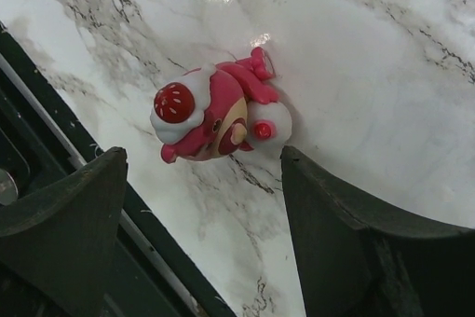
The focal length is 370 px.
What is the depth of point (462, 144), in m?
0.14
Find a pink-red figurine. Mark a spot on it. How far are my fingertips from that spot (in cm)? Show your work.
Where the fingertips would meet: at (202, 154), depth ≈ 14.9 cm
Pink-red figurine: at (220, 109), depth ≈ 12.7 cm
Forward = object depth − fingertip depth = 12.7 − 14.9 = -2.2 cm
Right of the fingertips ≈ 0.7 cm
Down from the fingertips ≈ -1.9 cm
Total distance = √(forward² + right² + down²) = √((-2.2)² + 0.7² + (-1.9)²) = 3.0 cm
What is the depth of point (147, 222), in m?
0.22
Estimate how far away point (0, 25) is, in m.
0.23
